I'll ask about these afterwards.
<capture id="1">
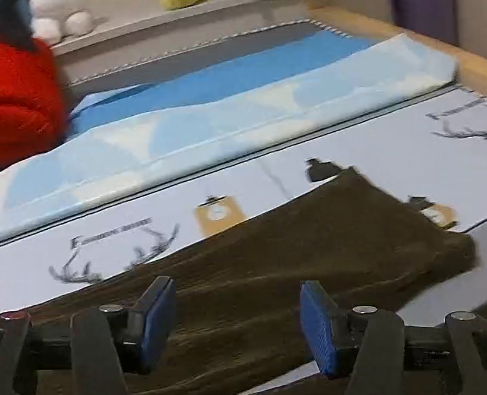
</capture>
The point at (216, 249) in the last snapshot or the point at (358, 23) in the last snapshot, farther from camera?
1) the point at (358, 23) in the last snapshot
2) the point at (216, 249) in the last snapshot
1)
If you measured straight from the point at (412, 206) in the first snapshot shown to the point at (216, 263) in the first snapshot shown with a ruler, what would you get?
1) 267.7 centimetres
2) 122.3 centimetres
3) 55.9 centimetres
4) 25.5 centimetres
4)
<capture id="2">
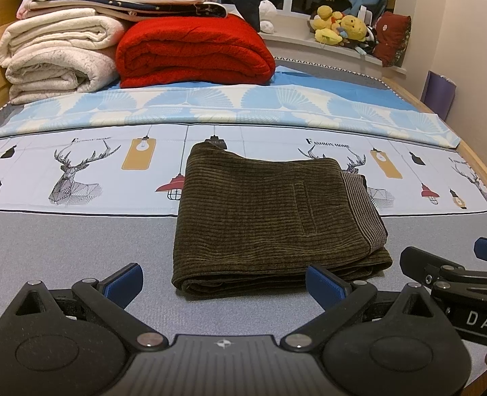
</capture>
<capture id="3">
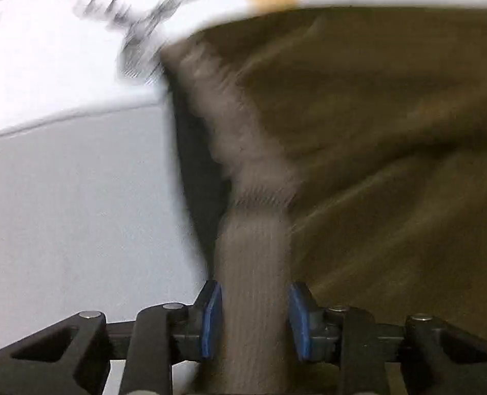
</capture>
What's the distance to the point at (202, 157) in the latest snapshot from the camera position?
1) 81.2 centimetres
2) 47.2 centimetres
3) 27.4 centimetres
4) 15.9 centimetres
3)
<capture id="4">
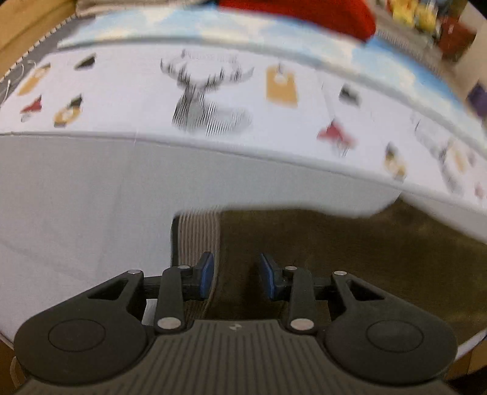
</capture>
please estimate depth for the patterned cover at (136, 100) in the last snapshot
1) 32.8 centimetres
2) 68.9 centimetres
1)
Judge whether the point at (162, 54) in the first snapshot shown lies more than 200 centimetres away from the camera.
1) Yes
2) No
2)
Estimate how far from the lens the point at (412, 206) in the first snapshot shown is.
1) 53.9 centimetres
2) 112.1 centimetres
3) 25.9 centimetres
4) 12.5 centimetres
1)
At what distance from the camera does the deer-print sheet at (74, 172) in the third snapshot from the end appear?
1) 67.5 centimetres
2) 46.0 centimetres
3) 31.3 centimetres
2)
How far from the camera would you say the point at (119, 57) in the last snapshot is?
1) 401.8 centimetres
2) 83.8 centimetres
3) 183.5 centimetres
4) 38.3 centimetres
4)
